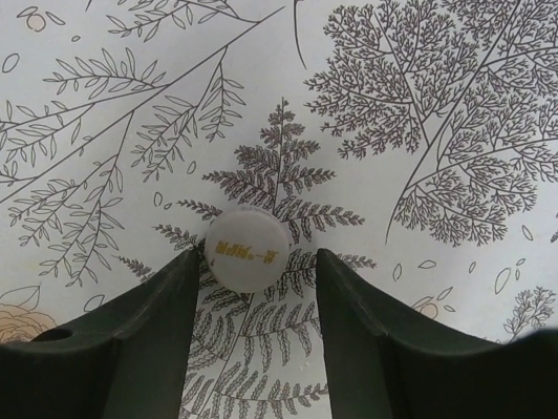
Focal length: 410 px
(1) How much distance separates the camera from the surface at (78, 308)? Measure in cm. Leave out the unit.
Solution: 15.0
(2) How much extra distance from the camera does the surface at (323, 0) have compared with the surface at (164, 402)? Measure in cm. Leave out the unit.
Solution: 5.1
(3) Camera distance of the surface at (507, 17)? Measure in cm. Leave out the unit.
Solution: 15.4
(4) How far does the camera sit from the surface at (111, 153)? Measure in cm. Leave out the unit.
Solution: 14.4
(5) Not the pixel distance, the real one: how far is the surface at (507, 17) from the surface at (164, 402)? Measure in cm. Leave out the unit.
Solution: 17.1
